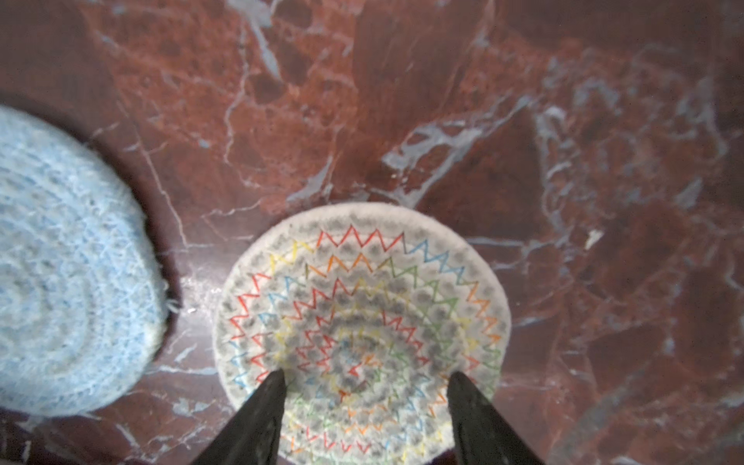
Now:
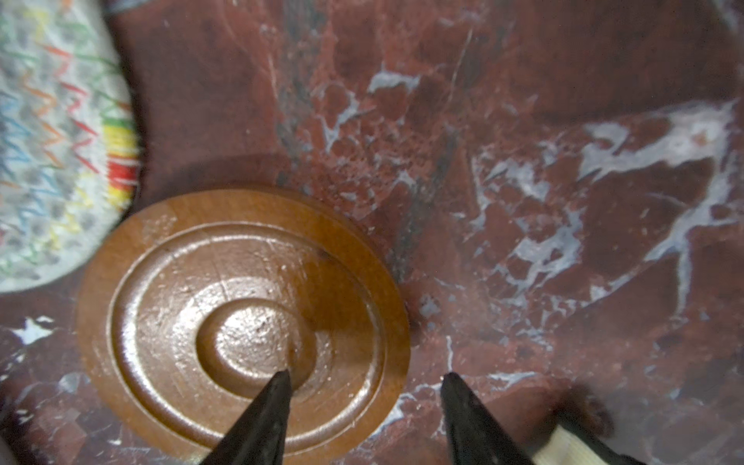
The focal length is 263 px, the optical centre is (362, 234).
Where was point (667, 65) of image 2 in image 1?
out of view
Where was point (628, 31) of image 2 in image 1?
out of view
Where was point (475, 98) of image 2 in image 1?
out of view
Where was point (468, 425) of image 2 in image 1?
on the gripper
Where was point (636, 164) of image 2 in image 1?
out of view
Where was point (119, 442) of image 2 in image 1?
out of view
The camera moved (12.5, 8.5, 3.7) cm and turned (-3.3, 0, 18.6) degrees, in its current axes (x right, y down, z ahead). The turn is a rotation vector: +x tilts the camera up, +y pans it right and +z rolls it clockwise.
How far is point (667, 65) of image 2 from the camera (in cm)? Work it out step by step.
Same point in image 1: out of view, so can't triangulate
Estimated depth ≈ 7.9 cm
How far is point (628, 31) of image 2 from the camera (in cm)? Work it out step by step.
Same point in image 1: out of view, so can't triangulate
Estimated depth ≈ 7.6 cm
